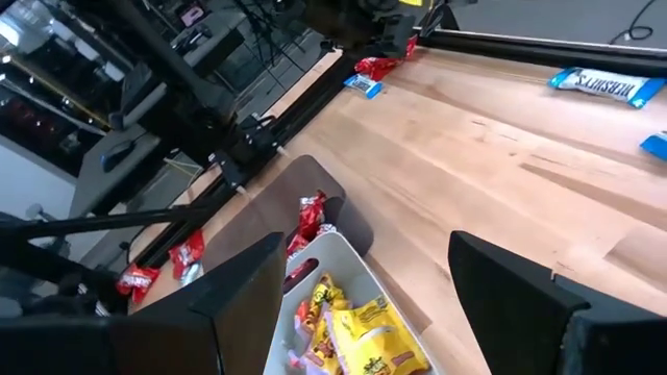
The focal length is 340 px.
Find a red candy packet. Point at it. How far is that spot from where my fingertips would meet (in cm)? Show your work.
Where the fingertips would meet: at (372, 244), depth ≈ 10.9 cm
Red candy packet: at (138, 279), depth ≈ 61.1 cm
Forward = object depth - fingertip depth = 61.1 - 10.9 = 50.2 cm
Right of the fingertips ≈ -38.0 cm
Down from the fingertips ≈ 15.0 cm
Straight-line distance = √(forward² + right² + down²) = √(50.2² + (-38.0)² + 15.0²) = 64.7 cm
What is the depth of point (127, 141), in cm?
106.4
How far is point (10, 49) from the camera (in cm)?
257.3
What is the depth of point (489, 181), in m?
0.368
